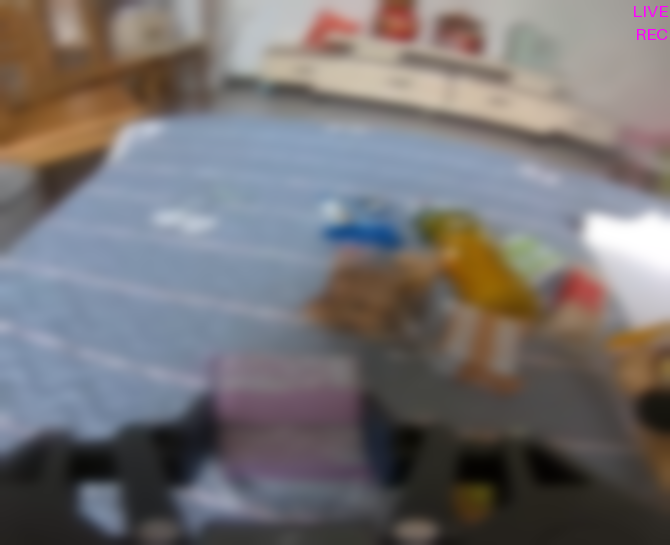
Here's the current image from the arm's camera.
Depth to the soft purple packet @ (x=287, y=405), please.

The depth is 127 mm.

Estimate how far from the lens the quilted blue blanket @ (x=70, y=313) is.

241 mm from the camera.

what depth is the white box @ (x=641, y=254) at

It's about 376 mm away.

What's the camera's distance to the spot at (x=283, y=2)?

Estimated at 2281 mm.

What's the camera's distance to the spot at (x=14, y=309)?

About 237 mm.

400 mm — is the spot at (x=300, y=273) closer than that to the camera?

Yes

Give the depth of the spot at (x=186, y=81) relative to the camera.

The spot at (x=186, y=81) sits about 2230 mm away.

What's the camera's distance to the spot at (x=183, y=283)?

Its depth is about 276 mm.

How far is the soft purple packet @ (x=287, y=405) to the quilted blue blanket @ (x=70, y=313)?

191 mm

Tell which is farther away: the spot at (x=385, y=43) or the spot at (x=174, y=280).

That would be the spot at (x=385, y=43).

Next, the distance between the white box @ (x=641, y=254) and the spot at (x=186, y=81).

I get 2426 mm.

